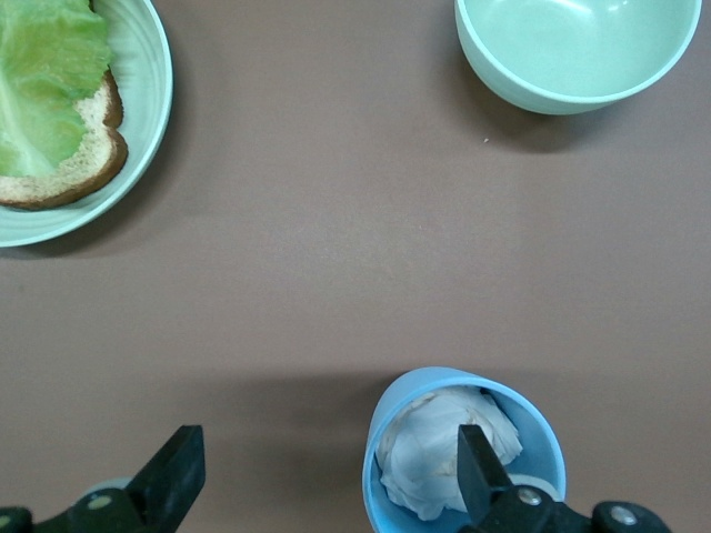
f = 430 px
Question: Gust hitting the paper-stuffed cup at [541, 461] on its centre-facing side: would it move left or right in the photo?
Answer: right

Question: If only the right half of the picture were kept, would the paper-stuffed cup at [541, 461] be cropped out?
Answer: no

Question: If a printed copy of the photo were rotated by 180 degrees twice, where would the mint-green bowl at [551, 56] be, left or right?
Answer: right

